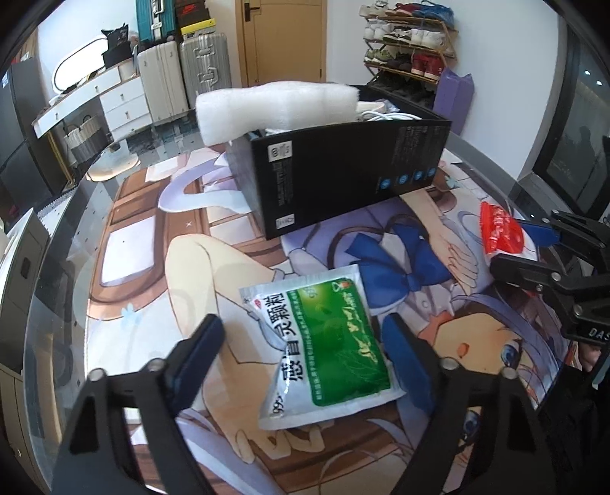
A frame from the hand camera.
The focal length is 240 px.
Which has the lower depth value, the black box at (343, 171) or the green-and-white sachet at (324, 350)? Reply in plain English.
Answer:
The green-and-white sachet, it seems.
Depth reading at the point at (273, 438) in mm? Reply in plain English.
Answer:
Close to 85 millimetres.
Under 300 millimetres from the camera, the printed mat at (160, 289)? (Y/N)
Answer:
Y
Say the depth of the foam at (275, 106). Report lengths in mm. Reply in plain English.
Answer:
I'd estimate 102 millimetres.
Check whether the red bag at (500, 232) lies at a greater depth than the point at (464, 279). (Y/N)
Answer:
N
